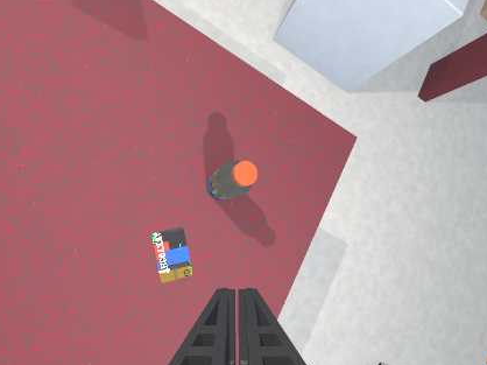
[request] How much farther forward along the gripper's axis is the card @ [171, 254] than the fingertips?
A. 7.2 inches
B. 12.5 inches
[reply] B.
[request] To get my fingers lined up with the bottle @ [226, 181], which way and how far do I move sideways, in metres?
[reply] Left by 0.012 metres.
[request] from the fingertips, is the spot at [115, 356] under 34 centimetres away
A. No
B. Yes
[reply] A.
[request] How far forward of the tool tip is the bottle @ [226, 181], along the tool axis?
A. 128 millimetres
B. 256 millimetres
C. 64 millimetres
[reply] B.
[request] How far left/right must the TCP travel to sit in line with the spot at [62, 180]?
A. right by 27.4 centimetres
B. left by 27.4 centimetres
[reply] B.
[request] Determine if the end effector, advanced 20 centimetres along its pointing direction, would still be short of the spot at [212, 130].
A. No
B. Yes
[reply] B.
